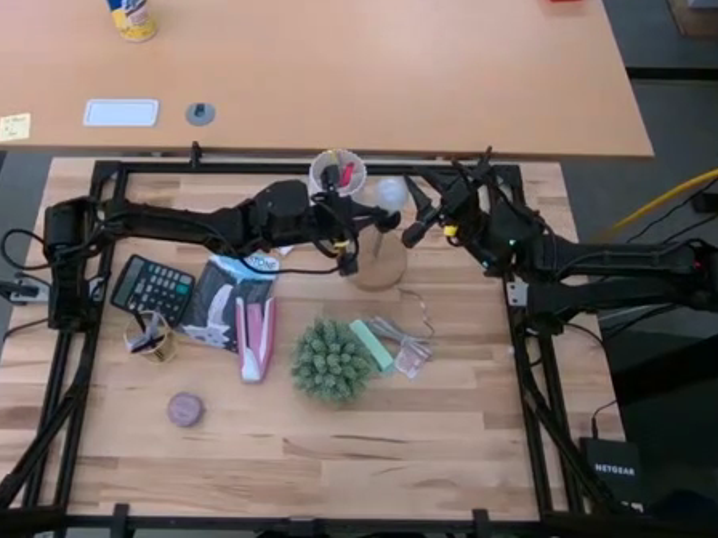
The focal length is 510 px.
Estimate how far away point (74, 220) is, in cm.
71.9
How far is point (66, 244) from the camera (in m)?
0.702
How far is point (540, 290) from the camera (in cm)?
92.8
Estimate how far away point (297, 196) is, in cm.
73.9
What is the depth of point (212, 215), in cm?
78.2
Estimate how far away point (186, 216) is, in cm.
75.9
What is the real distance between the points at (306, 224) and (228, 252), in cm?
13.1
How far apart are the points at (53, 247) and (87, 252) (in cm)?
4.6
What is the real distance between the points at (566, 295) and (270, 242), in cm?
53.2
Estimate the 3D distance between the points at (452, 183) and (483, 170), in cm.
5.0
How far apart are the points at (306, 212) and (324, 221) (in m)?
0.038
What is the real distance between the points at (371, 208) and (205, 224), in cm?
27.2
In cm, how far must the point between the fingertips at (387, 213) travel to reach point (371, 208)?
3.3
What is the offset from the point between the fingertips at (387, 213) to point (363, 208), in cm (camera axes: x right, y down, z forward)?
-4.3, -0.6, -2.1
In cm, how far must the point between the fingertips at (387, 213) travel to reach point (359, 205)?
5.4
